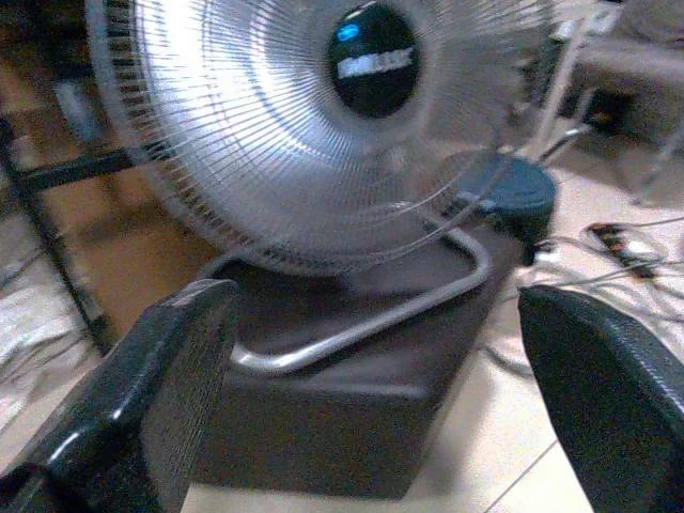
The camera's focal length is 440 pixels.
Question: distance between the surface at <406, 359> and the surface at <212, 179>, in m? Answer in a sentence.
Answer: In the real scene, the surface at <406, 359> and the surface at <212, 179> are separated by 0.322 metres, point to point.

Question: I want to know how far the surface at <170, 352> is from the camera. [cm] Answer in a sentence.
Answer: The camera sees the surface at <170, 352> at a depth of 6.8 centimetres.

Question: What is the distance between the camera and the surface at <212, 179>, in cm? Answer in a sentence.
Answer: Along the camera's viewing axis, the surface at <212, 179> is 43.3 centimetres out.

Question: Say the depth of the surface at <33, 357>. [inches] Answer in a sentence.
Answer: The distance between the lens and the surface at <33, 357> is 32.8 inches.

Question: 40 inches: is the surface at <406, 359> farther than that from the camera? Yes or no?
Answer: no

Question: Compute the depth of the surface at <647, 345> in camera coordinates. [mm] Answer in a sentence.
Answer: Seen from the camera, the surface at <647, 345> lies at a depth of 68 millimetres.

